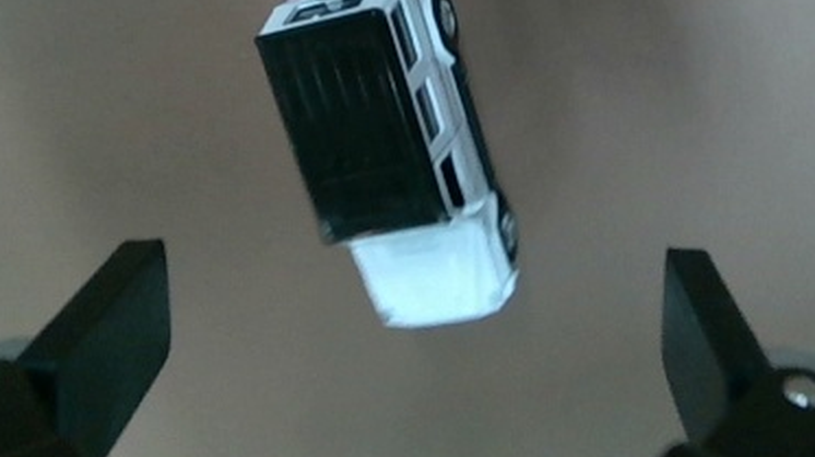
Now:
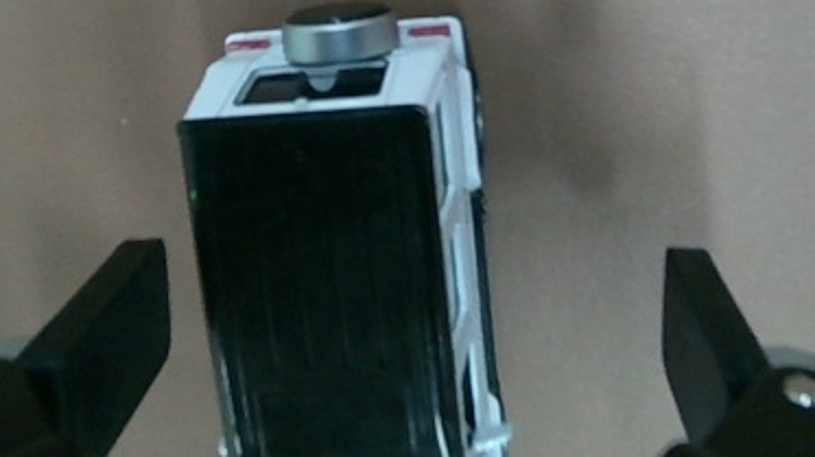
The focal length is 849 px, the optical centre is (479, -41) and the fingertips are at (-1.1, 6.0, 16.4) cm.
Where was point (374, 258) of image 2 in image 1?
[372, 94]
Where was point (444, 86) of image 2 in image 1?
out of view
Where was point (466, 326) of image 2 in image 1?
[446, 138]
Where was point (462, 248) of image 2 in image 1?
[437, 93]
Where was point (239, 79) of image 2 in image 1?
[288, 11]
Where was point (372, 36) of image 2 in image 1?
out of view
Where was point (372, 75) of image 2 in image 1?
out of view
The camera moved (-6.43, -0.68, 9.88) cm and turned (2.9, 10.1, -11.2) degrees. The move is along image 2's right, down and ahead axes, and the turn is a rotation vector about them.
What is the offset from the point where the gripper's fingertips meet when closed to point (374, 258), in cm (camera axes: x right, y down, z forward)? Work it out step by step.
In image 1: (372, 94)
Lens distortion: small
Corrected for the turn = (372, 94) rotated by (-2.9, -10.1, 11.2) degrees = (184, 105)
Shift in x = 184 − 374 = -190 px
Pixels from centre = 184 − 479 = -295 px
Depth = (focal length × move right − pixels from centre × move ahead) / shift = (849 × (-6.43) − (-295) × 9.88) / (-190) = (-5459.07 − (-2914.6)) / (-190) = -2544.47 / (-190) = 13.4 cm
Right of the camera = (x − centre x) × depth / focal length = (374 − 479) × 13.4 / 849 = -1.7 cm
Down from the camera = (y − centre y) × depth / focal length = (258 − (-41)) × 13.4 / 849 = 4.7 cm
From the fingertips = (right, down, depth) − fingertips = (-1.7, 4.7, 13.4) − (-1.1, 6.0, 16.4) = (-0.6, -1.3, -3.0) cm
If I closed now, would that point be between the fingertips? maybe
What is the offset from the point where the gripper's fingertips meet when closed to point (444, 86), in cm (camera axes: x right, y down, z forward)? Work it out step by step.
In image 1: out of view, so can't triangulate
Depth by eye ≈ 15.2 cm
Right of the camera = (x − centre x) × depth / focal length = (444 − 479) × 15.2 / 849 = -0.6 cm
Down from the camera = (y − centre y) × depth / focal length = (86 − (-41)) × 15.2 / 849 = 2.3 cm
From the fingertips = (right, down, depth) − fingertips = (-0.6, 2.3, 15.2) − (-1.1, 6.0, 16.4) = (0.5, -3.7, -1.2) cm
If I closed now, would that point be between the fingertips? no
